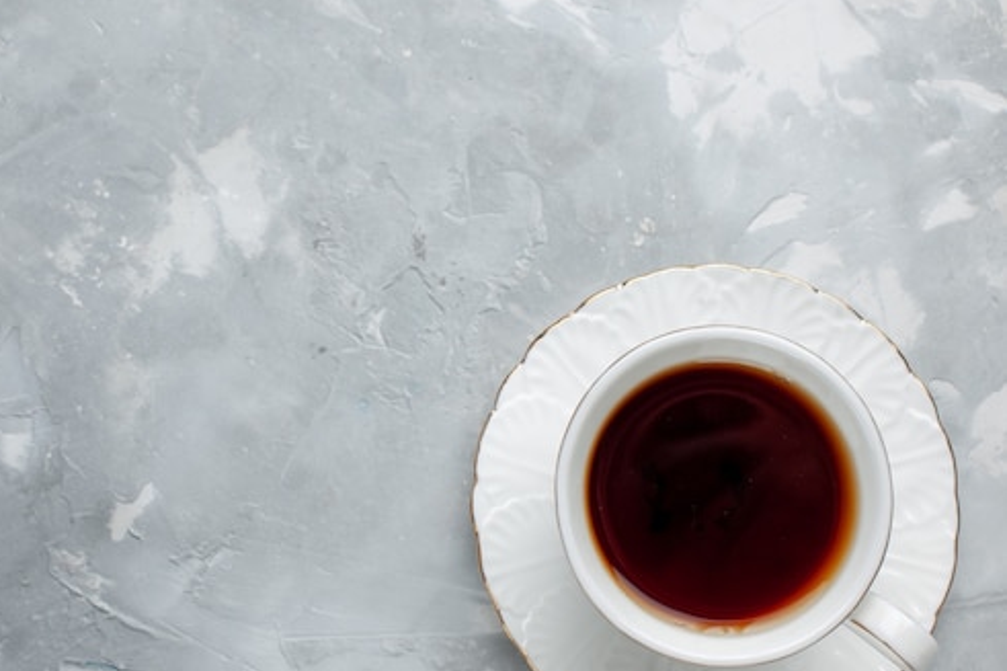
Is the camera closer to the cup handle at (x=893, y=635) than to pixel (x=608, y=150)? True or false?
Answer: true
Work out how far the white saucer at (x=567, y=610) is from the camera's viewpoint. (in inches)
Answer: 25.2
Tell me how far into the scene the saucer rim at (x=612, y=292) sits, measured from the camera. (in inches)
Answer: 25.2
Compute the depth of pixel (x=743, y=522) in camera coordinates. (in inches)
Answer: 24.5
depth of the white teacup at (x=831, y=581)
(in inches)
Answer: 23.6
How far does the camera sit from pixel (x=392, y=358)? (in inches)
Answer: 27.0
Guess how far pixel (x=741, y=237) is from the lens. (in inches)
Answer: 26.9
